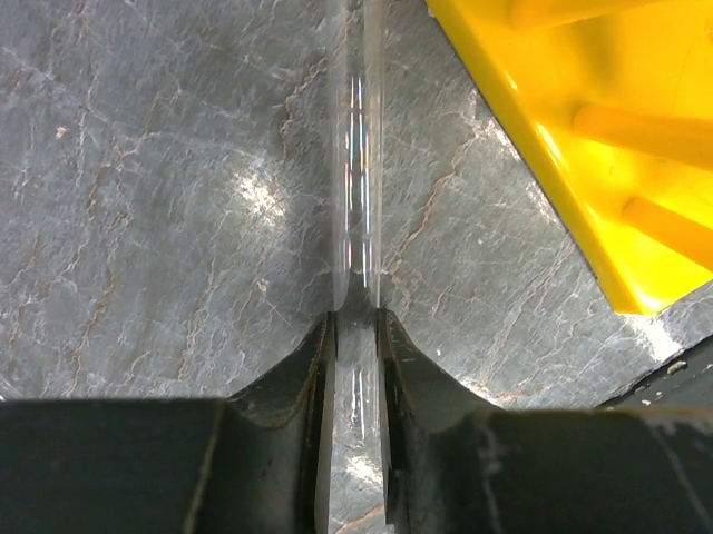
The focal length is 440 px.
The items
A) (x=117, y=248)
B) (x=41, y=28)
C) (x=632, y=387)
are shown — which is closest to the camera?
(x=41, y=28)

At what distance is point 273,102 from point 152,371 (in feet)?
0.342

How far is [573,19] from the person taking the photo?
9.5cm

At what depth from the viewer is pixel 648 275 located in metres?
0.133

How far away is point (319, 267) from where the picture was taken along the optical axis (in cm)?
14.4

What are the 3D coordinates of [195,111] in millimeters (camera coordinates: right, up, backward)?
(-48, 45, -124)

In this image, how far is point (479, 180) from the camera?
0.441ft

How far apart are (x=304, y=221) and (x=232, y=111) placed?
3.8cm

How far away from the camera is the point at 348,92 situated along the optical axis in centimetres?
12.4

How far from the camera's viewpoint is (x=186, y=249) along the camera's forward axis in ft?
0.460

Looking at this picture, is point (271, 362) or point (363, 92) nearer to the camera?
point (363, 92)

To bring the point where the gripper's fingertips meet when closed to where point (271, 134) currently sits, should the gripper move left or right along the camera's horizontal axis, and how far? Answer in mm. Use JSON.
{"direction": "left", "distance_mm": 25}

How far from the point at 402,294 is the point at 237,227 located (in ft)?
0.191

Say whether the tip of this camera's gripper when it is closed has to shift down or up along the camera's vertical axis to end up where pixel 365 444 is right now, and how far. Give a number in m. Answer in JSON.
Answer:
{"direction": "down", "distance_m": 0.052}

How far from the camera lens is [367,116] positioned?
0.414ft

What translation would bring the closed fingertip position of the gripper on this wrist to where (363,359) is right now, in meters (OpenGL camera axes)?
(0.002, -0.014, -0.006)

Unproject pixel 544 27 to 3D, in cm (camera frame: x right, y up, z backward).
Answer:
(4.3, 5.8, -10.3)

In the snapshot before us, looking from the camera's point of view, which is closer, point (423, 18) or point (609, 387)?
point (423, 18)

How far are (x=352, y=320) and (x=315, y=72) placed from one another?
79 mm

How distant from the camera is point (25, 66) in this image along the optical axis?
118mm

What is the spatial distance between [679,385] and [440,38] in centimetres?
15.5

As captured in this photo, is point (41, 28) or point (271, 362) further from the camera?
point (271, 362)

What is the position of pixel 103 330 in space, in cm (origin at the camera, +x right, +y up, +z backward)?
(-9.0, -2.2, -15.1)

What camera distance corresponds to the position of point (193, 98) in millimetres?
123

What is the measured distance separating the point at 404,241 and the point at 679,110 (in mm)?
82

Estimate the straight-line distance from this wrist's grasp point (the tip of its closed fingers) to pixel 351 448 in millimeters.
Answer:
60

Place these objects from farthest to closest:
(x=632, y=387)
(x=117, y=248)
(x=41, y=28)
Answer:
1. (x=632, y=387)
2. (x=117, y=248)
3. (x=41, y=28)
